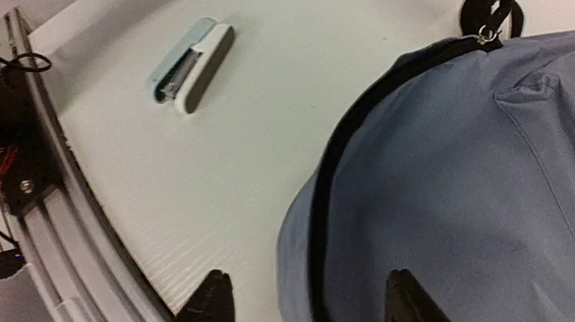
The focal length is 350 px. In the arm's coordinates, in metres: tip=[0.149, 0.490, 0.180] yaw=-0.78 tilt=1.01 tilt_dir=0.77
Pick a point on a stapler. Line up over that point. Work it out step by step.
Stapler: pixel (184, 73)
Going straight down, the gripper lands at: (313, 295)
Offset right in the picture ~ -0.123 m
Offset up in the picture ~ 0.189 m
Picture right, in the arm's axes = (cos(yaw), sin(yaw)) = (cos(-0.78), sin(-0.78)) = (0.711, -0.703)
Picture up, in the arm's axes = (-sin(yaw), cos(yaw)) = (0.703, 0.711)
Move = offset right * picture right + offset up * picture up = -0.123 * (0.711, -0.703) + 0.189 * (0.703, 0.711) = (0.045, 0.221) m
Goal = tip + move = (0.149, 0.490) + (0.045, 0.221) = (0.194, 0.711) m
Distance to move = sqrt(0.045**2 + 0.221**2) = 0.226 m
Lined up before moving (within 0.02 m)? 0.226 >= 0.02, so no
